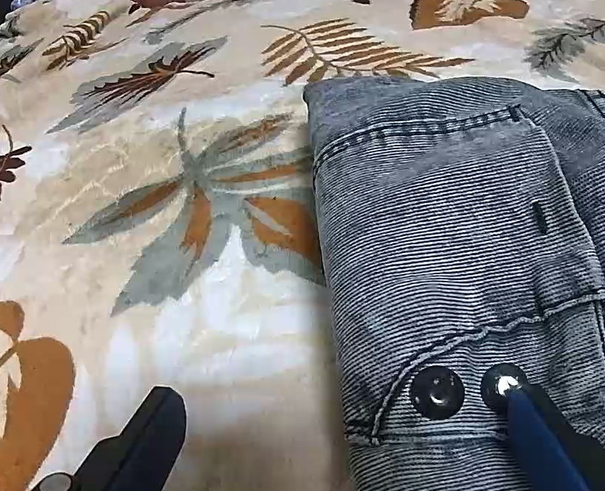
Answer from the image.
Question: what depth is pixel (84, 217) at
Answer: Approximately 23.6 cm

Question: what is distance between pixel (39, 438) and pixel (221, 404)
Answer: Approximately 7.9 cm

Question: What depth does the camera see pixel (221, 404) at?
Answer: Approximately 15.0 cm

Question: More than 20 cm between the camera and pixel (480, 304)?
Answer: No

